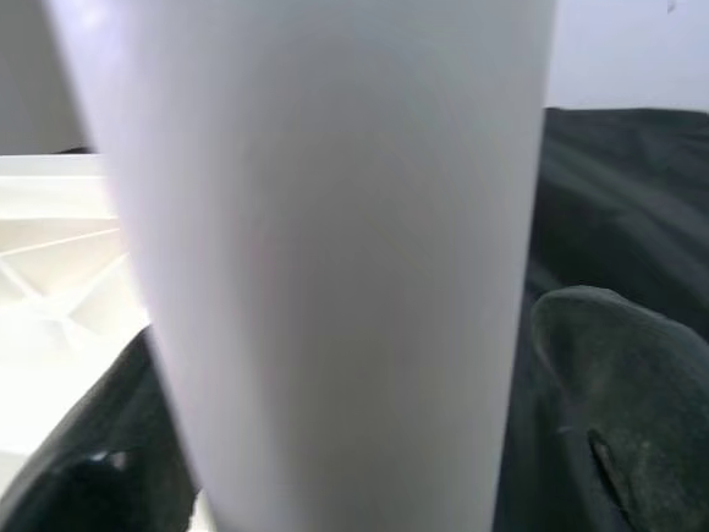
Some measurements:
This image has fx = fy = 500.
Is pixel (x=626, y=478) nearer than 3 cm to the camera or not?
no
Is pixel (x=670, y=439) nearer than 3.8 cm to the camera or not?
no
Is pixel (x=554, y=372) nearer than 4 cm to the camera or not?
no
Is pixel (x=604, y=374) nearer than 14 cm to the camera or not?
yes
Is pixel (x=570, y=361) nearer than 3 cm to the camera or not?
no
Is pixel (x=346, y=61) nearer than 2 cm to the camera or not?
no
